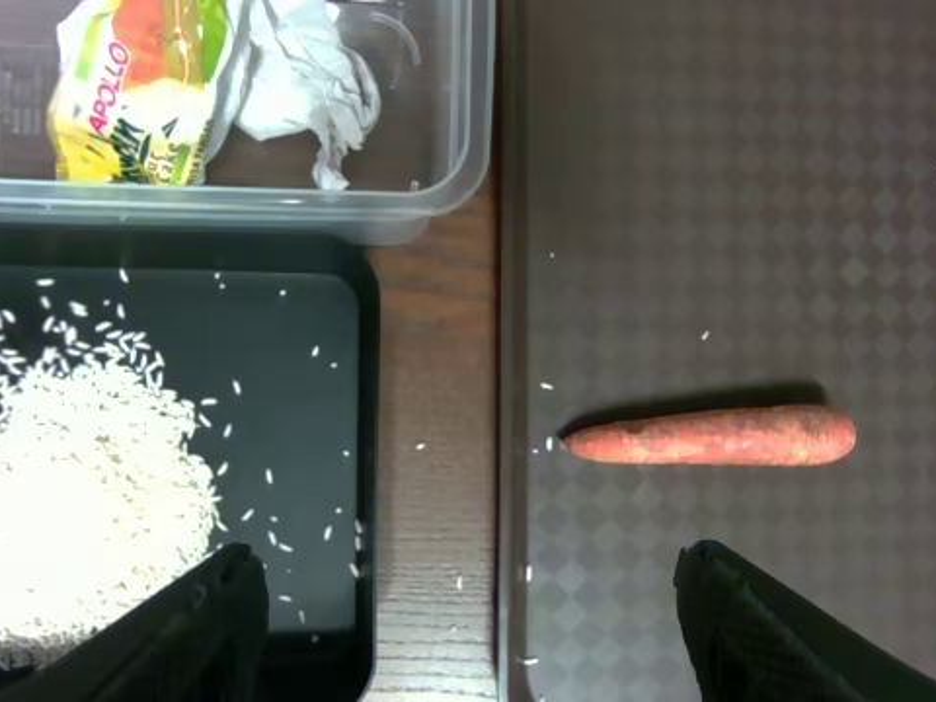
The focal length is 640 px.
On the horizontal axis of the image, the carrot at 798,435 is positioned relative to the gripper on the right.
Carrying the carrot to the black tray at 238,332 means a horizontal move to the left in the frame.
